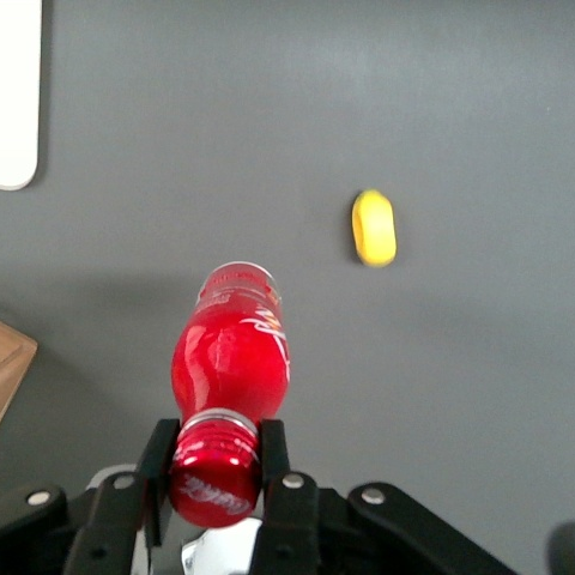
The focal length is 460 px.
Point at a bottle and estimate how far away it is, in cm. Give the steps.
Location: (230, 365)
Endpoints: (173, 393), (282, 395)
Size in pixels = sqrt((282 - 173)^2 + (395 - 393)^2) = 109 px
Physical size ≈ 4.1 cm
Depth = focal length * physical size / size in pixels = 460 * 4.1 / 109 = 17.3 cm
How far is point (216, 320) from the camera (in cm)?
18.0
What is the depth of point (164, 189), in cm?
54.7
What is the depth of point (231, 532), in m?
0.674
